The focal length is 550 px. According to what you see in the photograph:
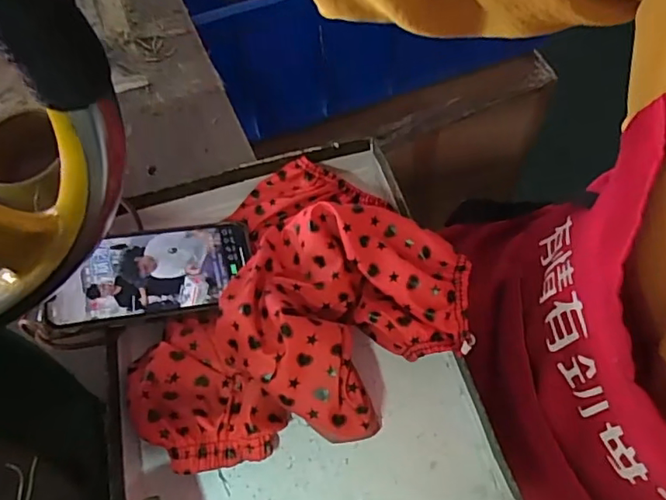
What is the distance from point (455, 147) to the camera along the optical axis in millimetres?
919

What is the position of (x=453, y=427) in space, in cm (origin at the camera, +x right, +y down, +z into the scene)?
(8.3, 12.2, 37.8)

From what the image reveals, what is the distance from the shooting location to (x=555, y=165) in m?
1.104

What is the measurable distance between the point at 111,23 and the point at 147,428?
443 mm

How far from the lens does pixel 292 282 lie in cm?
36.9

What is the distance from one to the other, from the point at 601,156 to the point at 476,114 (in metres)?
0.375

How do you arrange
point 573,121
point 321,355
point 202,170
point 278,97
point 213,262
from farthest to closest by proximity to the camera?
point 573,121 > point 278,97 > point 202,170 > point 213,262 > point 321,355

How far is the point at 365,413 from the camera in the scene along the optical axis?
0.340 metres

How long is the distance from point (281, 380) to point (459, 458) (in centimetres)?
13.2

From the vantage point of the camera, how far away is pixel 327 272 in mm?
374

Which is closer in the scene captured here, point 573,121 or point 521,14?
point 521,14

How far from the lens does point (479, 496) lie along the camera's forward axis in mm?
353

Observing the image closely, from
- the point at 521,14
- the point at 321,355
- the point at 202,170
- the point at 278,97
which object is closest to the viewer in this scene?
the point at 521,14

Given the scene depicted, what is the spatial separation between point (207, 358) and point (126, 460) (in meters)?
0.084

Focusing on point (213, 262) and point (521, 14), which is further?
point (213, 262)

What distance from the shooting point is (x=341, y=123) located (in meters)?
0.843

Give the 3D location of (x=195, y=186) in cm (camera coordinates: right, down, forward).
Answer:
(-11.1, -5.1, 44.7)

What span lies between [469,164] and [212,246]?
65.0 cm

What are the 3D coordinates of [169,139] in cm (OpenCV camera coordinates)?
(-15.3, -10.4, 51.6)

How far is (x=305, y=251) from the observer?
1.262 feet

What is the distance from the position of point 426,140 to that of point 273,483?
654 mm

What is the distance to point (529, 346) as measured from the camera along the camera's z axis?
403 mm

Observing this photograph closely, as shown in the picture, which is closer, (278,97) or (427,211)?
(278,97)
